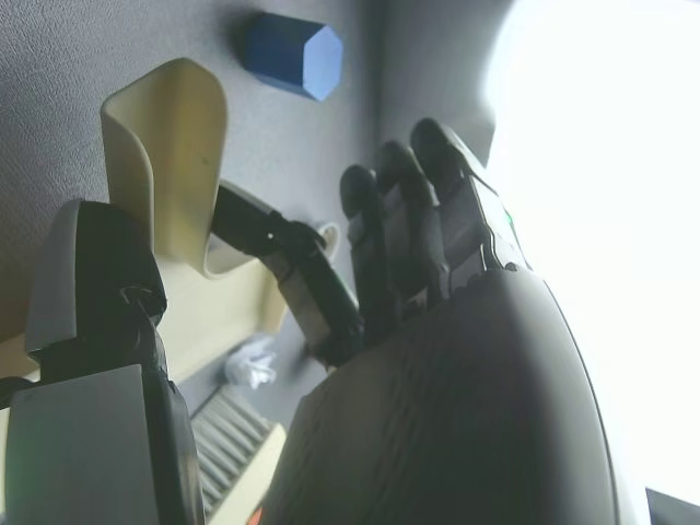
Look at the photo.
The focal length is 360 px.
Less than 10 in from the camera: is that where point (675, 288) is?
no
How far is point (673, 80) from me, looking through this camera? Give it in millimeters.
Relative to the camera, point (673, 80) sits at a depth of 227 mm.
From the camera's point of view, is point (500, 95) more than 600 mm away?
no
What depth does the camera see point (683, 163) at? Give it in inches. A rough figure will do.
The camera is separated from point (683, 163) by 10 in.
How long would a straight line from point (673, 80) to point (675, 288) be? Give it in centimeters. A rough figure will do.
The distance from point (673, 80) to point (675, 288) is 19 cm.
